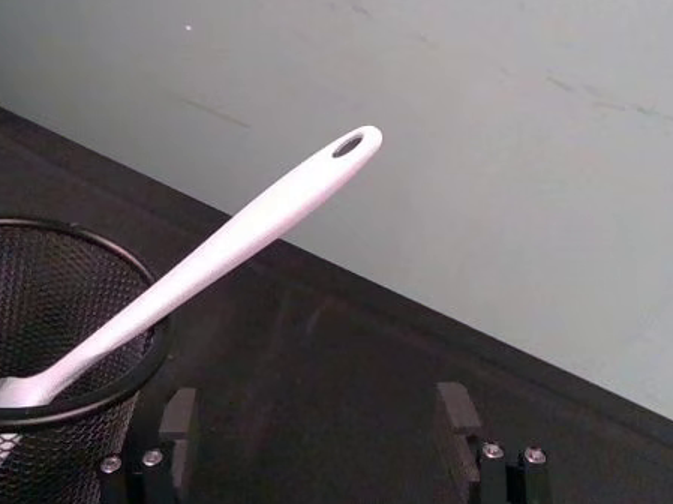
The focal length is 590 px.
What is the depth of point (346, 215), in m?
0.760
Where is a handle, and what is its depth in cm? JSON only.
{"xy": [305, 186], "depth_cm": 17.6}
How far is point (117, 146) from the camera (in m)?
0.831
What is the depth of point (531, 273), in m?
0.713
